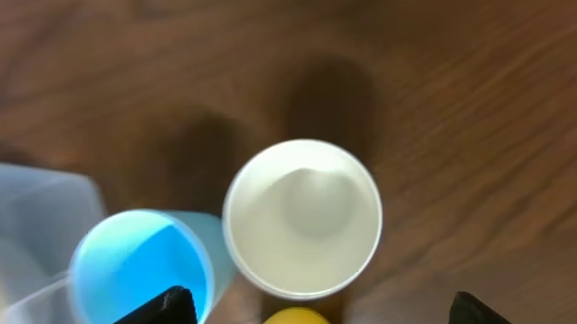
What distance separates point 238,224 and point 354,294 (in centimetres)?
11.2

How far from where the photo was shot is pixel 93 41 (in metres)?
0.302

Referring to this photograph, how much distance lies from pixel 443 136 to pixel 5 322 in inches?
10.51

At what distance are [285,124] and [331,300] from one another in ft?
0.415

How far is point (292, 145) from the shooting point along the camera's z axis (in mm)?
190

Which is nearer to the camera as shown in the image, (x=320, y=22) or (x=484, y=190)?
(x=484, y=190)

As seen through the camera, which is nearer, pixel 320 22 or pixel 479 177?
pixel 479 177

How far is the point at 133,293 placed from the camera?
9.37 inches

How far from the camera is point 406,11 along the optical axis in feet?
0.862

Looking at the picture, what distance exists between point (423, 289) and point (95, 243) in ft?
0.661

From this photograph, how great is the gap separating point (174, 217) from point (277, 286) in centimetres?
6.3

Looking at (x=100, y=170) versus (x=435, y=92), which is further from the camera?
(x=100, y=170)

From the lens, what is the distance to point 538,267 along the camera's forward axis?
0.796 feet

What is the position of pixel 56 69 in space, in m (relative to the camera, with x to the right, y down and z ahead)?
(-0.172, -0.069, 0.306)

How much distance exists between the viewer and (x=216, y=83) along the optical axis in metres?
0.284

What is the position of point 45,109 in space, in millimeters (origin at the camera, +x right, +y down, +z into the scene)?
(-181, -39, 307)

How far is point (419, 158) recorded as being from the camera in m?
0.258

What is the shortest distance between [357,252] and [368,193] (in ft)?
0.096

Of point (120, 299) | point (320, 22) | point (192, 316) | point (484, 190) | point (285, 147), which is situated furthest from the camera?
point (320, 22)

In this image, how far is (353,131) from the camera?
26.7 cm

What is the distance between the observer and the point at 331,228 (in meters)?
0.265

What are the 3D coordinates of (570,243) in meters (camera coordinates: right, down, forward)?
(0.185, 0.054, 0.240)

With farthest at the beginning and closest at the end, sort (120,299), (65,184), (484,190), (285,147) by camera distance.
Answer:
(65,184)
(484,190)
(120,299)
(285,147)
